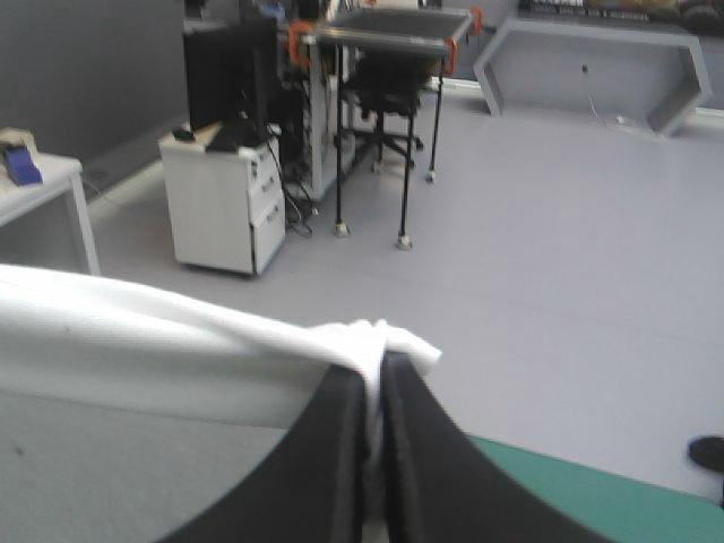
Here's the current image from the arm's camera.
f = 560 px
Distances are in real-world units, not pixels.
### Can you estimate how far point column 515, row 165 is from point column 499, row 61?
About 4 feet

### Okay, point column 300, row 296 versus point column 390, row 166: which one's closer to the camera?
Point column 300, row 296

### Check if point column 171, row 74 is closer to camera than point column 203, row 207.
No

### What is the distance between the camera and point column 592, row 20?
About 13 feet

